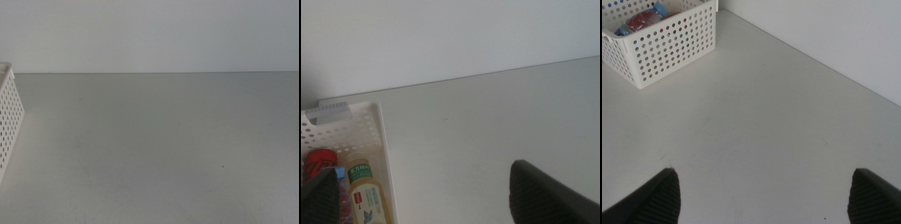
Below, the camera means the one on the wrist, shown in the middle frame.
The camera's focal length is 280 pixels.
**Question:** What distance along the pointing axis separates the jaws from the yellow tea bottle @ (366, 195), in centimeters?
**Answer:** 27.4

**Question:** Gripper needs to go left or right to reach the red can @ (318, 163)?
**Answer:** left

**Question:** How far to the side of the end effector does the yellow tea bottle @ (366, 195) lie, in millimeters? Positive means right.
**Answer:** -88

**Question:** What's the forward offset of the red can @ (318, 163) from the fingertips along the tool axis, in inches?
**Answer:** 13.5

